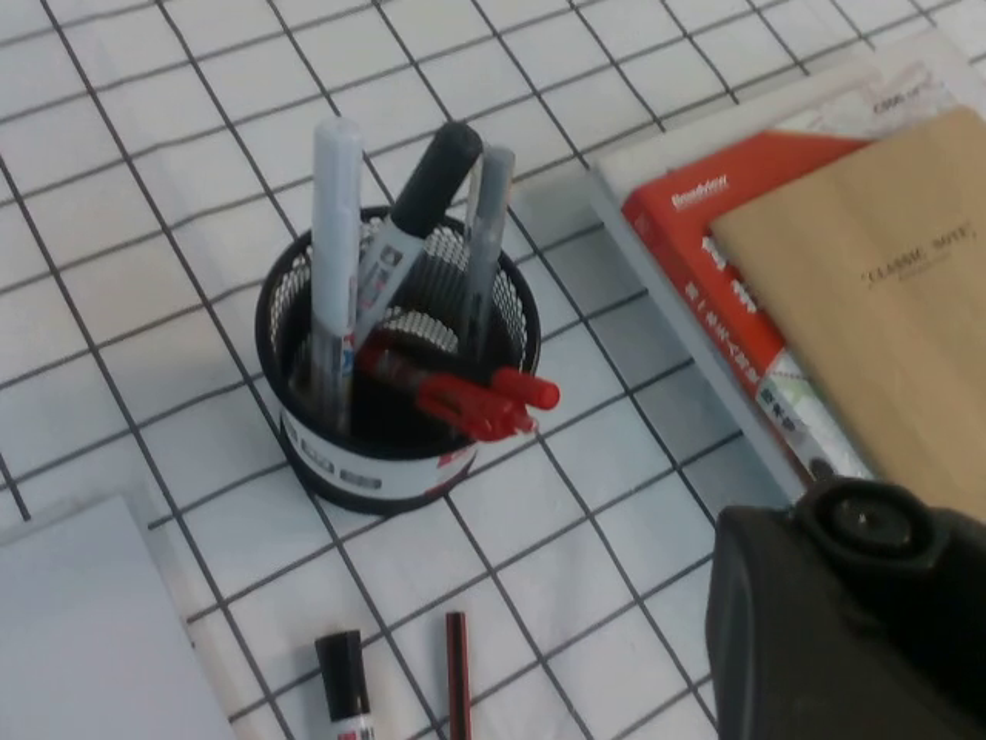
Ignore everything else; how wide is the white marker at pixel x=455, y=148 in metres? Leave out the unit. 0.014
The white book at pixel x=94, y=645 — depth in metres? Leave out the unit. 0.335
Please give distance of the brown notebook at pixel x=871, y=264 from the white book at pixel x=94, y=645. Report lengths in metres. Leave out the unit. 0.332
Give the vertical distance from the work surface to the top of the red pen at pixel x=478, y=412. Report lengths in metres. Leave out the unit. 0.106
